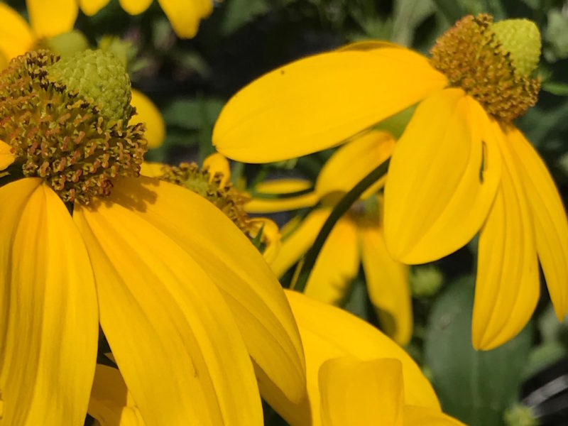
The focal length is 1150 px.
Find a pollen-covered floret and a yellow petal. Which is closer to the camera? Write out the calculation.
Pollen-covered floret: pixel (492, 63), depth ≈ 22.0 cm
Yellow petal: pixel (321, 103), depth ≈ 20.0 cm
Comparison: 20.0 < 22.0
Answer: yellow petal
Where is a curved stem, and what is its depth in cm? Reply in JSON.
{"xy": [334, 219], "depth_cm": 19.9}
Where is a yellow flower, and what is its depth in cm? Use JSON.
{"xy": [346, 236], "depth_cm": 25.4}
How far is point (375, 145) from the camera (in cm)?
24.8
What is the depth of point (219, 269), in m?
0.18
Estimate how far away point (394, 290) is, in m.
0.25
